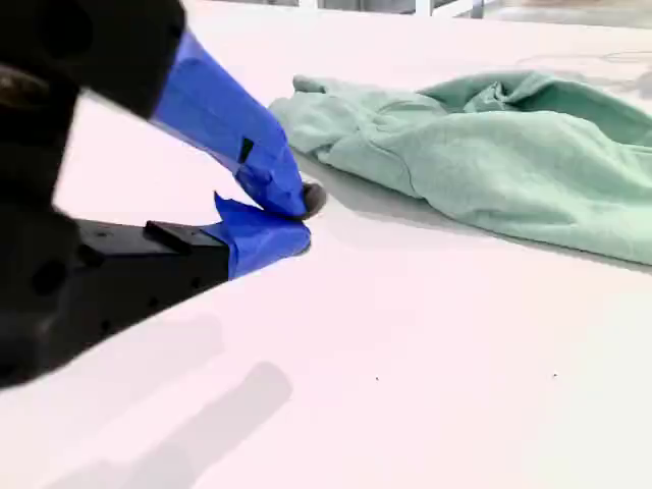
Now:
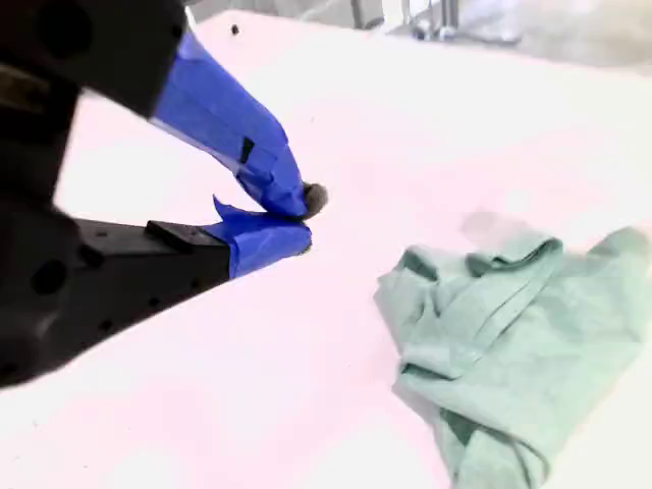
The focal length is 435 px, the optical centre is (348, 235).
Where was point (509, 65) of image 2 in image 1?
[415, 78]
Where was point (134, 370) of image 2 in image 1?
out of view
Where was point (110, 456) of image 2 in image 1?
out of view
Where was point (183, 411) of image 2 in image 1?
out of view
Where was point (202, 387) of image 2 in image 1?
out of view
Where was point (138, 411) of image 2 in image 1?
out of view
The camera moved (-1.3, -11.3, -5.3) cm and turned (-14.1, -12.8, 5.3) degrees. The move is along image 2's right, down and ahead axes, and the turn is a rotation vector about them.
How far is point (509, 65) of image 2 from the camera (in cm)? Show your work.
In image 1: (415, 78)
Lens distortion: too large to triangulate
Estimated depth: about 42.9 cm
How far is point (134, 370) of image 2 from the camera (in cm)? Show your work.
In image 1: out of view, so can't triangulate
Estimated depth: about 30.1 cm
